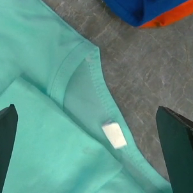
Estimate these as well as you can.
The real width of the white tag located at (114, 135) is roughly 16 millimetres.
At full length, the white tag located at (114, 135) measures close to 26 millimetres.
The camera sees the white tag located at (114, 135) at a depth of 252 millimetres.
